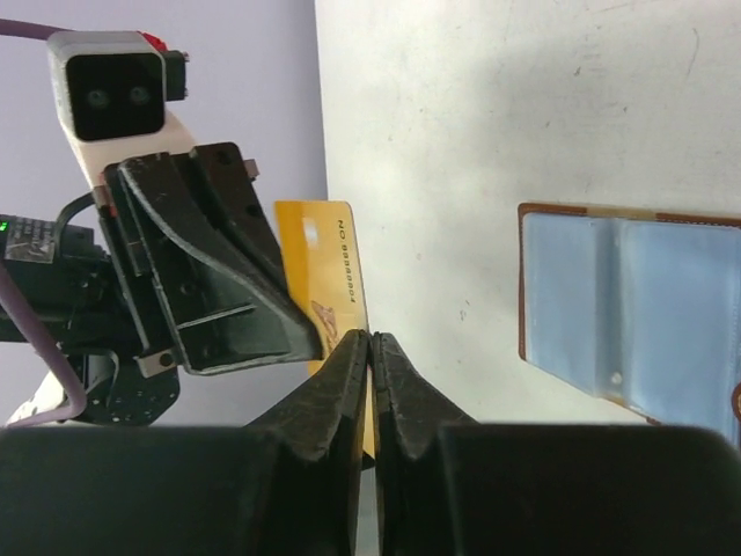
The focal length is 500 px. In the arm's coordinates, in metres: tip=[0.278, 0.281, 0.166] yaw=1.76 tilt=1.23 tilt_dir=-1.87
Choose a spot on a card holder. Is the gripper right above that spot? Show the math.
Card holder: at (657, 309)
Going straight down, the gripper lands at: (716, 266)
Offset right in the picture ≈ -0.020 m
Offset up in the picture ≈ -0.029 m
Picture right, in the arm's axes = (cos(yaw), sin(yaw)) = (cos(1.76), sin(1.76)) = (-0.188, 0.982)
Picture up, in the arm's axes = (-sin(yaw), cos(yaw)) = (-0.982, -0.188)
Move = offset right × picture right + offset up × picture up = -0.020 × (-0.188, 0.982) + (-0.029) × (-0.982, -0.188) = (0.032, -0.014) m
New position = tip + move = (0.278, 0.281) + (0.032, -0.014) = (0.310, 0.267) m
Distance to move = √(0.032² + (-0.014)²) = 0.035 m
Lined up (within 0.02 m)? 0.035 ≥ 0.02, so no
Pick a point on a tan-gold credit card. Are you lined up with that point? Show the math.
Tan-gold credit card: at (318, 246)
Going straight down, the gripper lands at: (716, 266)
Offset right in the picture ≈ -0.024 m
Offset up in the picture ≈ 0.021 m
Picture right, in the arm's axes = (cos(yaw), sin(yaw)) = (cos(1.76), sin(1.76)) = (-0.188, 0.982)
Picture up, in the arm's axes = (-sin(yaw), cos(yaw)) = (-0.982, -0.188)
Move = offset right × picture right + offset up × picture up = -0.024 × (-0.188, 0.982) + 0.021 × (-0.982, -0.188) = (-0.016, -0.028) m
New position = tip + move = (0.278, 0.281) + (-0.016, -0.028) = (0.262, 0.253) m
Distance to move = √((-0.016)² + (-0.028)²) = 0.032 m
Lined up (within 0.02 m)? 0.032 ≥ 0.02, so no
